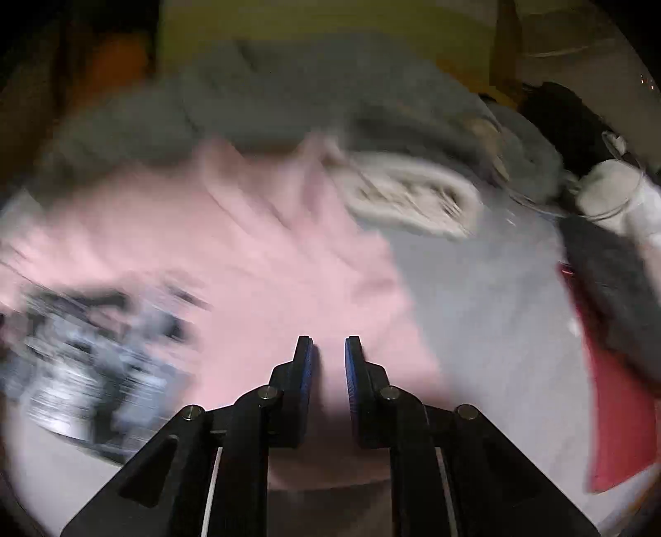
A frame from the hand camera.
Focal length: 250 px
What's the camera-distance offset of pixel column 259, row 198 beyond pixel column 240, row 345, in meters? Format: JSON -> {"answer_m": 0.085}
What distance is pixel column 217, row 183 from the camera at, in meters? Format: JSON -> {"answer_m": 0.224}
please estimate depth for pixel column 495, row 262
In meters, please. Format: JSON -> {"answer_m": 0.192}
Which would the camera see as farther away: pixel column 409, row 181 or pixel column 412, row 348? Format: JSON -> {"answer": "pixel column 409, row 181"}
